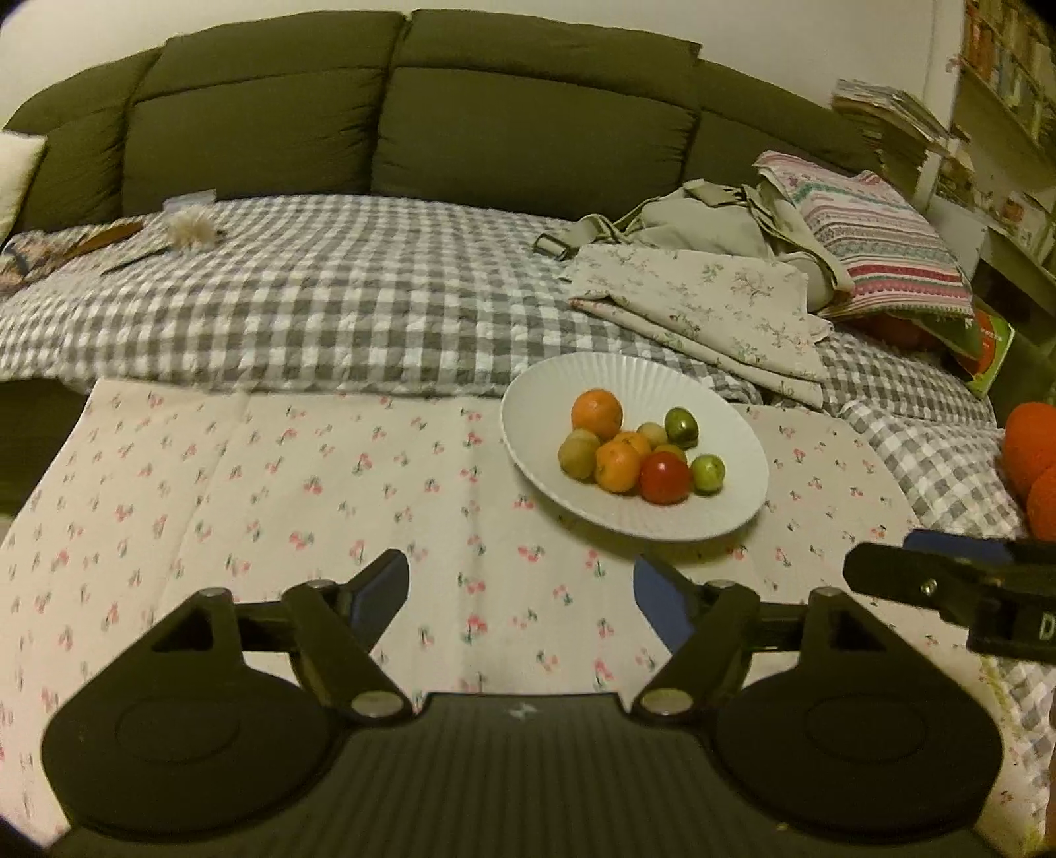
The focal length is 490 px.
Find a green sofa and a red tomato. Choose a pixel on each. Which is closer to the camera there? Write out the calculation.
Green sofa: pixel (410, 113), depth ≈ 72.7 cm
Red tomato: pixel (664, 477), depth ≈ 33.0 cm
Depths: 33.0 < 72.7
Closer to the camera: red tomato
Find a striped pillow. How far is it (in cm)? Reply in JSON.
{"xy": [878, 231], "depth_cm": 53.6}
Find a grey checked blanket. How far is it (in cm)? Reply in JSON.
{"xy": [317, 311], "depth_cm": 40.5}
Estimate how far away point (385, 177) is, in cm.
77.5
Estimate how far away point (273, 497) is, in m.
0.313
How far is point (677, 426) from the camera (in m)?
0.384
